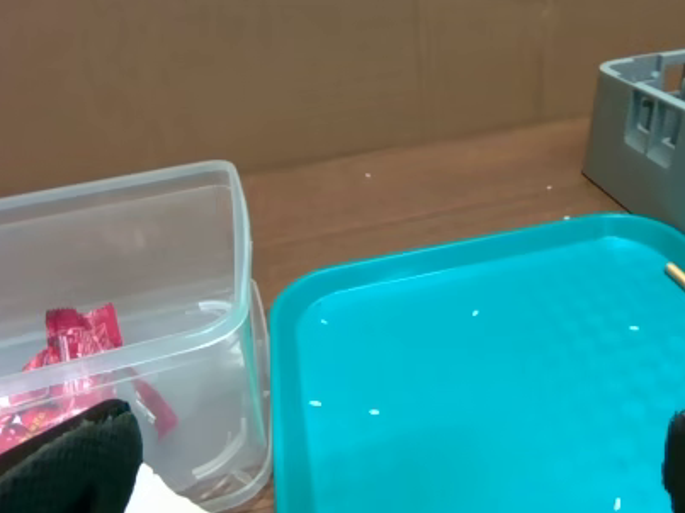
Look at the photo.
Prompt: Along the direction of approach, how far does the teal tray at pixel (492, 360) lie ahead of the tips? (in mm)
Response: Roughly 195 mm.

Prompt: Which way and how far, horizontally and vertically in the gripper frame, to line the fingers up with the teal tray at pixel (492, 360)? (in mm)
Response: Right: 53 mm / down: 142 mm.

